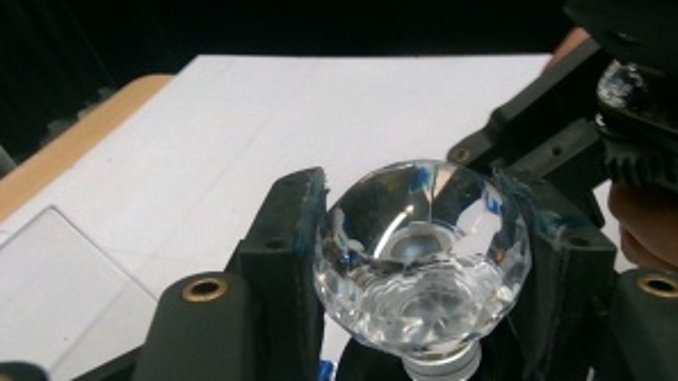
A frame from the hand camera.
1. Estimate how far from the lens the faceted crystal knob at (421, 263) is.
3.4 in
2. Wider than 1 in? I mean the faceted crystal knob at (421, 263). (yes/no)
Yes
